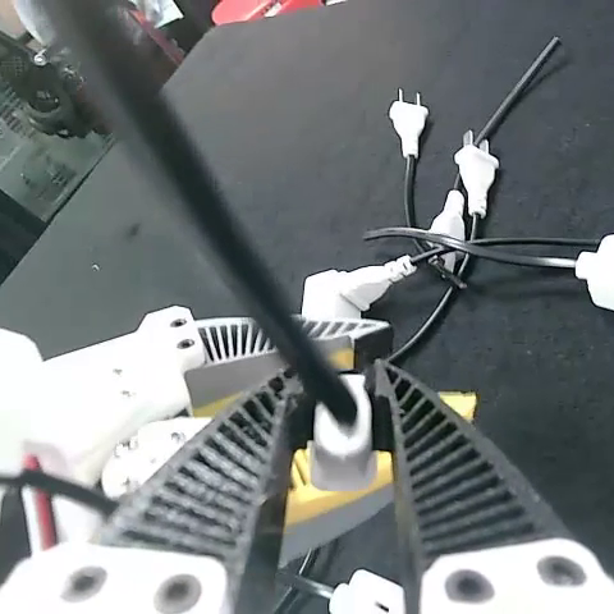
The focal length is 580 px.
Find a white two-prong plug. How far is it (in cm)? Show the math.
Pixel: (339, 443)
Endpoints: (312, 435), (372, 430)
Size in pixels = √((372 − 312)² + (435 − 430)²) = 60 px
True size ≈ 1.2 cm
Distance from the camera = focal length × true size ÷ size in pixels = 580 × 1.2 ÷ 60 = 11.6 cm
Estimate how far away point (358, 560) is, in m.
0.246
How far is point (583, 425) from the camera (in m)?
0.228
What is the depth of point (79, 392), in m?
0.152
